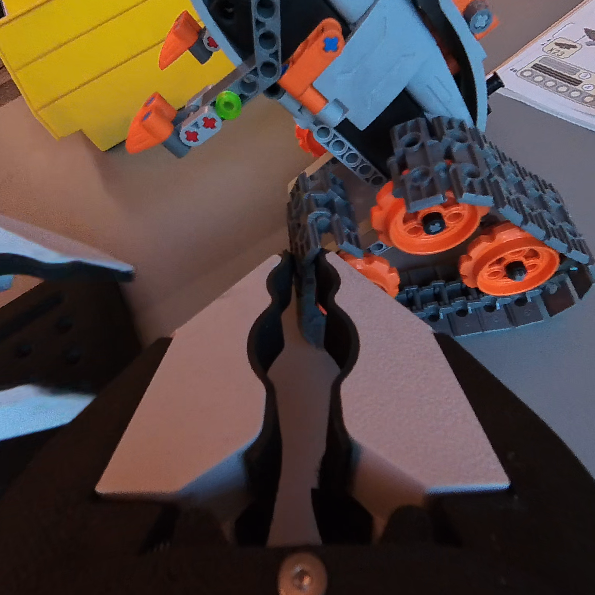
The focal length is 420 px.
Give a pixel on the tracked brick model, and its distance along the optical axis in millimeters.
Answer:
(350, 36), 116 millimeters

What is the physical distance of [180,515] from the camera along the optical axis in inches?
2.43

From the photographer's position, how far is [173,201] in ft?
0.916

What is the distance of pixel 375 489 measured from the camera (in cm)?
7.0

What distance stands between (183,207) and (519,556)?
0.258m

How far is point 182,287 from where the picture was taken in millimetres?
238

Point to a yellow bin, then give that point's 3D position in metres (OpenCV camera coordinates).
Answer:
(82, 10), at (-0.130, -0.175, 0.254)

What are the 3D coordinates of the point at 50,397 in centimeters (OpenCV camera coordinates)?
(-7.4, 3.0, 12.9)

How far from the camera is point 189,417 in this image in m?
0.077

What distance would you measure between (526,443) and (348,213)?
95mm

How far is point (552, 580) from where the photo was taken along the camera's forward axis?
5.3 centimetres

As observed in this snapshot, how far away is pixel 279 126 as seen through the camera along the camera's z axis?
0.947 ft

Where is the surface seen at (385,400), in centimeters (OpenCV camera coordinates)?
(1.7, 1.9, 7.9)

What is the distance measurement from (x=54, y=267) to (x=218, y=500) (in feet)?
0.358

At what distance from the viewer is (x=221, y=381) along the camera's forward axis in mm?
84
